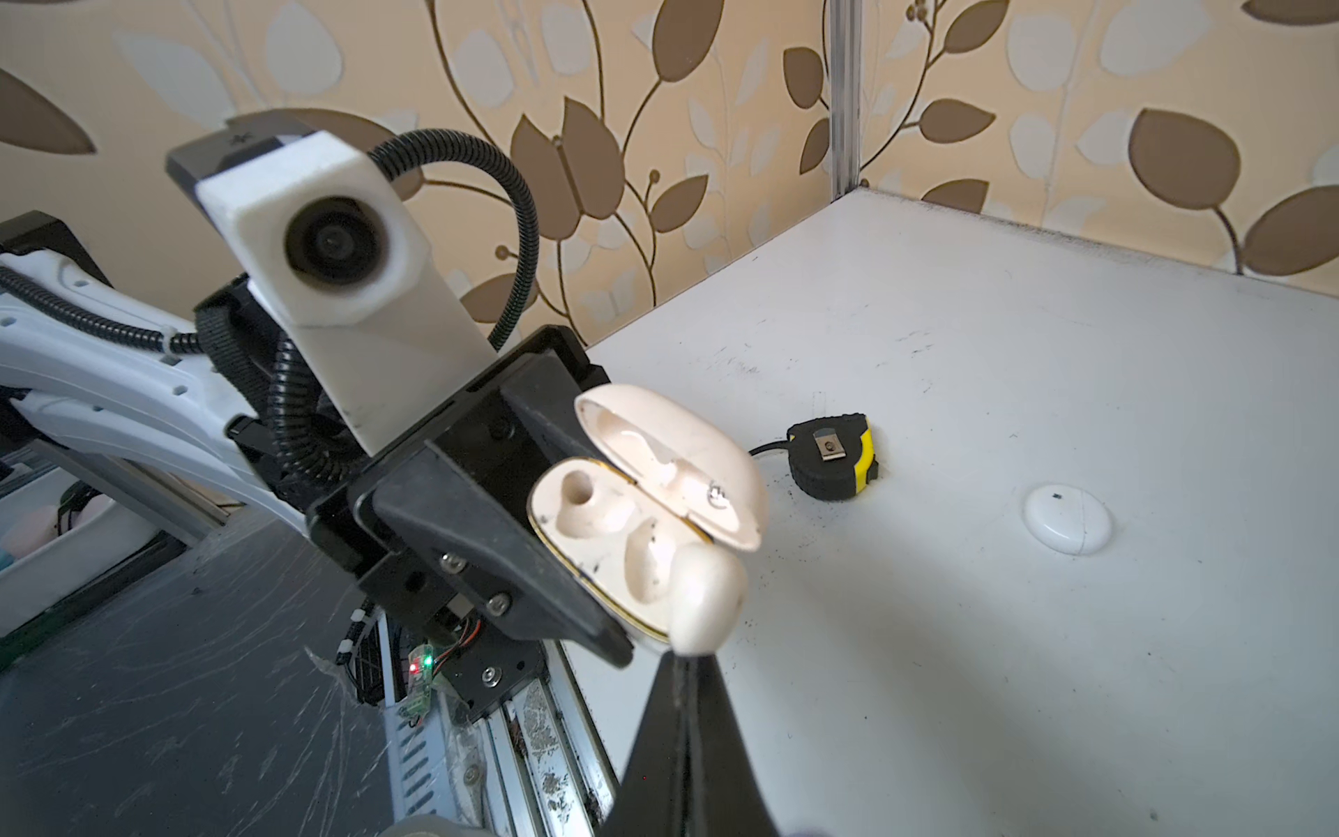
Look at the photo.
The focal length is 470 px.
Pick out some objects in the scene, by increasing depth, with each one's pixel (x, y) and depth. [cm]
- white oval plastic case: [675, 480], 11.2 cm
- black yellow tape measure: [831, 458], 38.7 cm

